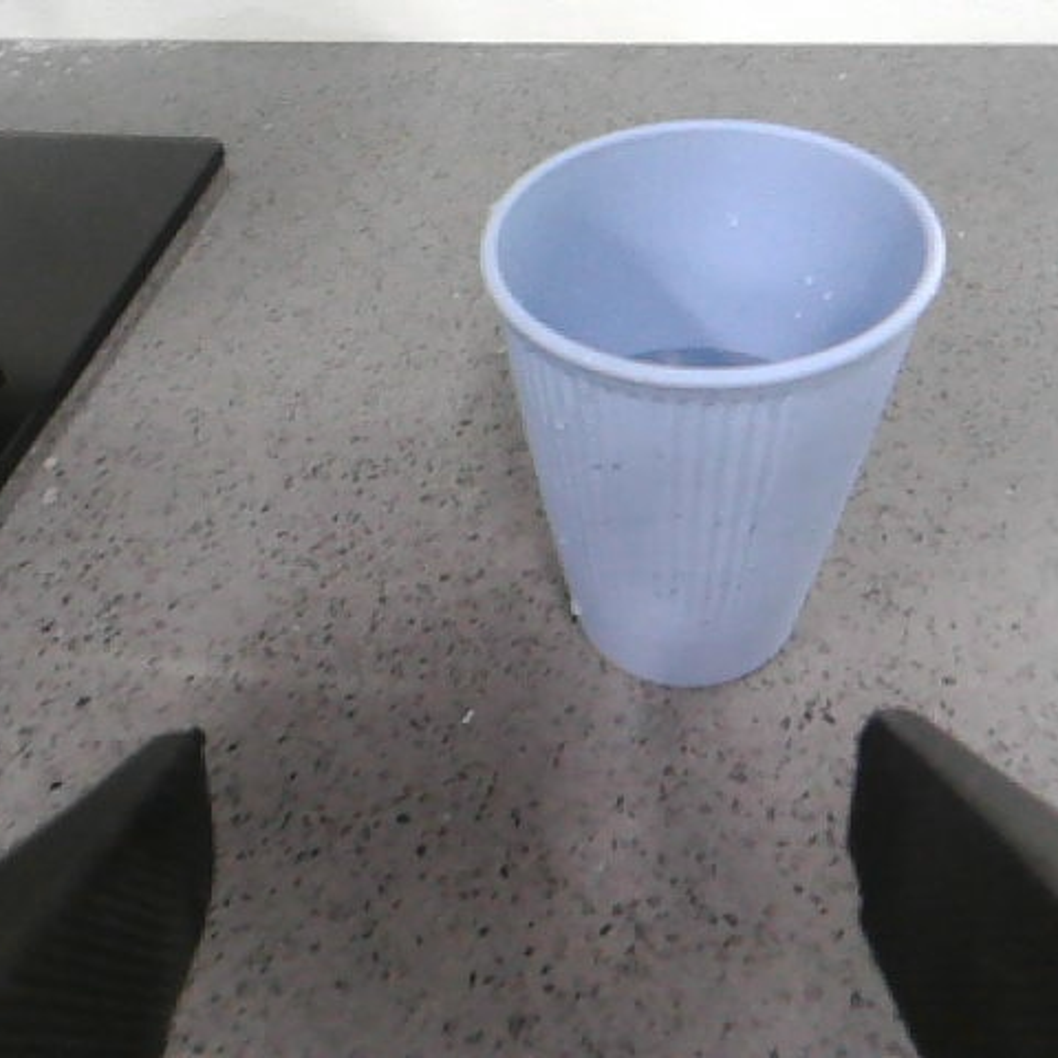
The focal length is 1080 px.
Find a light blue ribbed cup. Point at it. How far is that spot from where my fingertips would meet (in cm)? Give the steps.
Where the fingertips would meet: pixel (543, 798), depth ≈ 11.7 cm
Light blue ribbed cup: pixel (713, 287), depth ≈ 24.2 cm
Ahead = object depth - fingertip depth = 24.2 - 11.7 = 12.5 cm
Right of the fingertips ≈ 3.9 cm
Down from the fingertips ≈ -8.1 cm
Total distance = √(ahead² + right² + down²) = √(12.5² + 3.9² + (-8.1)²) = 15.4 cm
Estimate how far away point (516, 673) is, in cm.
26.0
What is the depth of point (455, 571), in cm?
28.3
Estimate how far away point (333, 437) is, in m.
0.322
